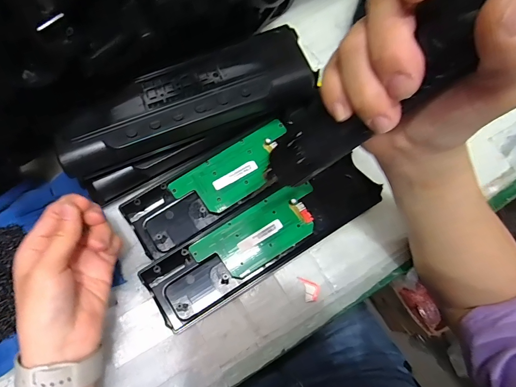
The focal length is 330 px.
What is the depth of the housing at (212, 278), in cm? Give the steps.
Edges: (156, 305), (365, 175)
Real size: about 24.5 cm
Size in pixels = sqrt((365 - 156)^2 + (305 - 175)^2) = 246 px
Depth = focal length * real size / size in pixels = 330 * 24.5 / 246 = 32.9 cm
